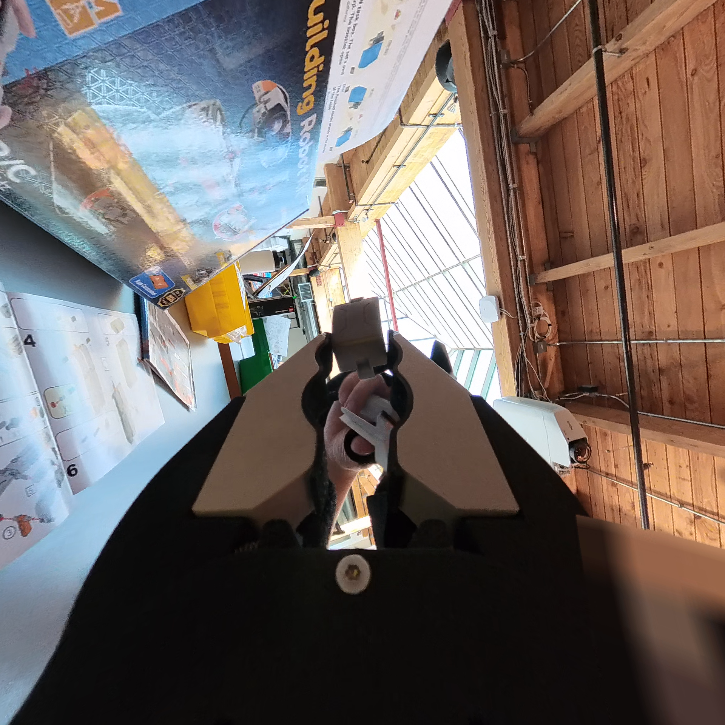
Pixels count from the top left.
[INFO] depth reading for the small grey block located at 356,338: 13.4 cm
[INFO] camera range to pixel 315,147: 29.5 cm
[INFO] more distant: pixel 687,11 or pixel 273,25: pixel 687,11
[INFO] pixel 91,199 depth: 17.7 cm
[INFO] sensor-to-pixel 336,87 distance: 36.0 cm
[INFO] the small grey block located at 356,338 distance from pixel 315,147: 25.9 cm
